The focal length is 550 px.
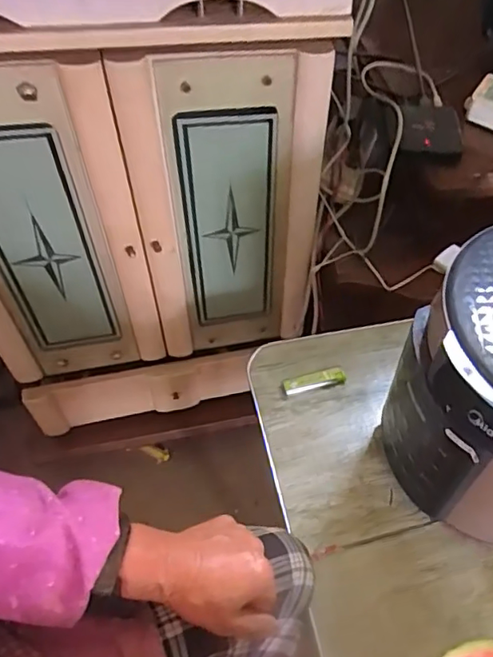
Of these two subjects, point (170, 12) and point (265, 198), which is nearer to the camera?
point (170, 12)

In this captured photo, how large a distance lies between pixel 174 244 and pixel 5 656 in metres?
0.52

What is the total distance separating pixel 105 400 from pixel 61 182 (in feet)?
1.36

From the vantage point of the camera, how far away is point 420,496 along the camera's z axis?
0.56 metres

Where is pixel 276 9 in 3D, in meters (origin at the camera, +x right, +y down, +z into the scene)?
(0.033, -0.298, 0.577)

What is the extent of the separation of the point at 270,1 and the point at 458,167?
1.009ft

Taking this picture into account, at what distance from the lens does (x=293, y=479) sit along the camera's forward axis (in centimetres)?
62.4

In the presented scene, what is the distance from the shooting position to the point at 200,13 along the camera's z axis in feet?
1.89

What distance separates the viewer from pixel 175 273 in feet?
2.69

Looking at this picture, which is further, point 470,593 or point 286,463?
point 286,463

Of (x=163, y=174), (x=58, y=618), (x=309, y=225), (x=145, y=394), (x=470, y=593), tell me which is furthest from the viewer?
(x=145, y=394)

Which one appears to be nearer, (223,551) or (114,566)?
(114,566)

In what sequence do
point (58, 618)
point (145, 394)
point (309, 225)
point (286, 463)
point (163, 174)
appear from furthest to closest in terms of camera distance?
point (145, 394), point (309, 225), point (163, 174), point (286, 463), point (58, 618)

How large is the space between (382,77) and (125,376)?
2.036 ft

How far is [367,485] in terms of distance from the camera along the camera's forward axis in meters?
0.62

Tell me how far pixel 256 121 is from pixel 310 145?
0.07 metres

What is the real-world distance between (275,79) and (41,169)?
0.908 feet

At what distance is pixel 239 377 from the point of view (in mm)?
979

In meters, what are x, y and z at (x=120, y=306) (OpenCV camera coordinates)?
(-0.181, -0.025, 0.854)

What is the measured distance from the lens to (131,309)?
2.823 ft

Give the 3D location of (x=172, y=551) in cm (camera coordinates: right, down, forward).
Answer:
(-5.7, 17.5, 41.6)

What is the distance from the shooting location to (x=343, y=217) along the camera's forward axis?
851mm

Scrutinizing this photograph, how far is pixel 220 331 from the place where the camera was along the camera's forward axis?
36.65 inches
